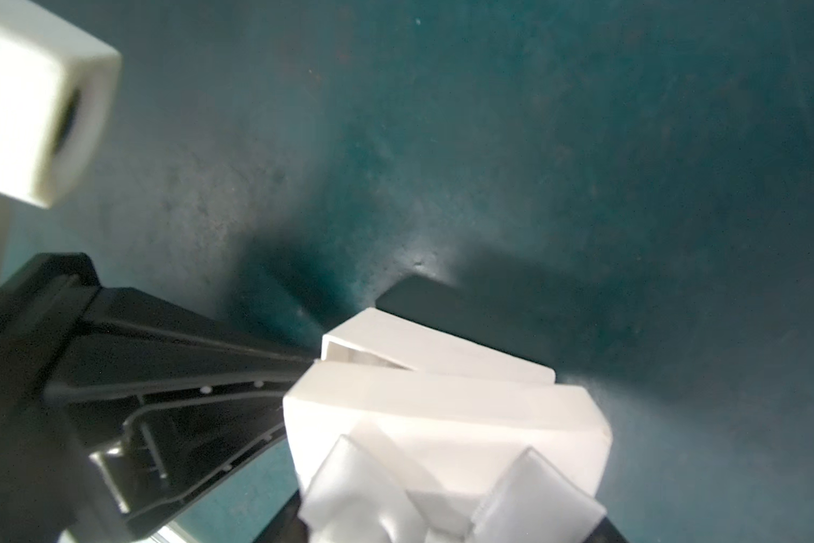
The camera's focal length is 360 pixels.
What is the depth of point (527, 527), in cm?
7.0
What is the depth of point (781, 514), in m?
0.113
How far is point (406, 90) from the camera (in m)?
0.120
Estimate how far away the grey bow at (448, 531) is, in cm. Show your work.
Real size ≈ 5.6 cm
Edges: (305, 523), (583, 540)
Apparent size = √((583 − 305)² + (540 − 523)²) = 279 px
Depth = focal length × real size ÷ apparent size = 360 × 5.6 ÷ 279 = 7.2 cm
